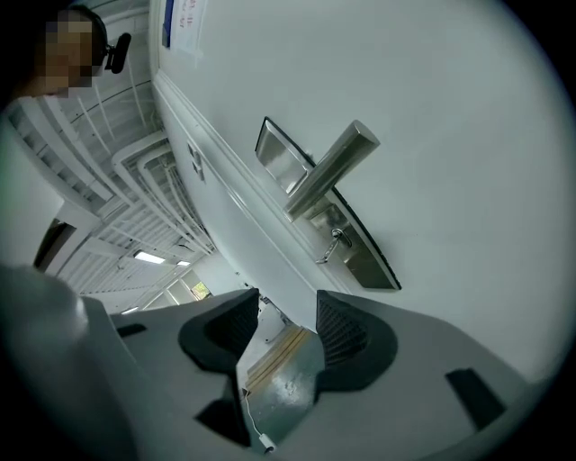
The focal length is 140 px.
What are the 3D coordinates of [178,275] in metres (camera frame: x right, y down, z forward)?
(-3.763, 1.699, 3.771)

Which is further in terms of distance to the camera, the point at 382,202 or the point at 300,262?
the point at 300,262

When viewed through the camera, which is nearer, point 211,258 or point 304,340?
point 304,340

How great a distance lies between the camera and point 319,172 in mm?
94

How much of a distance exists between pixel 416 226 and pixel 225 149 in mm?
377

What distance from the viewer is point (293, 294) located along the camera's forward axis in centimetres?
65.0

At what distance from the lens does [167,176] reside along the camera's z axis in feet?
3.61

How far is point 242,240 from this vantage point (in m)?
0.71

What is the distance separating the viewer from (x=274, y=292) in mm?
1119

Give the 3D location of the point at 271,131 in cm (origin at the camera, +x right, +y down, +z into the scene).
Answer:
(-2.4, -12.9, 16.4)

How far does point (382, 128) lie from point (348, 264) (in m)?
0.20

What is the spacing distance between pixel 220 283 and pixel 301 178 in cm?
526.7

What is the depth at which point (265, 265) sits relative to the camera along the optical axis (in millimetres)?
670

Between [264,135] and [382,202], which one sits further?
[264,135]

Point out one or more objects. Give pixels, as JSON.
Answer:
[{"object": "key", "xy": [333, 244]}]

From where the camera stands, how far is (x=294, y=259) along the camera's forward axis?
329 millimetres

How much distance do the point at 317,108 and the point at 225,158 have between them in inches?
10.20

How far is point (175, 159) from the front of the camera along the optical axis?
102.3 centimetres
